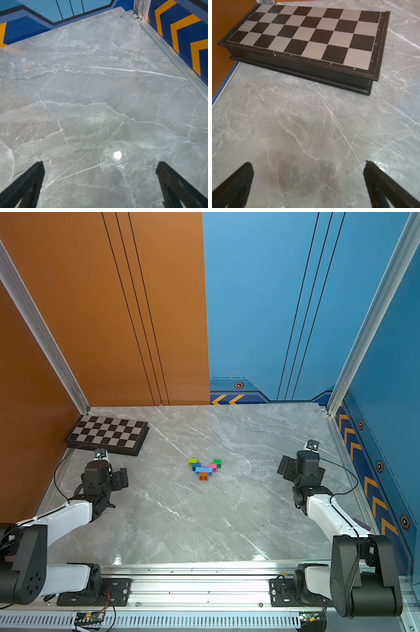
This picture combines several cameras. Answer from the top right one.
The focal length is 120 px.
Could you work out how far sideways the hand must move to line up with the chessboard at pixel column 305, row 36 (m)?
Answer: 0.008 left
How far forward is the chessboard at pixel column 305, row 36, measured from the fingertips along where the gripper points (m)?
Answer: 0.185
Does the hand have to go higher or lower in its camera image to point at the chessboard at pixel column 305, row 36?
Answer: up
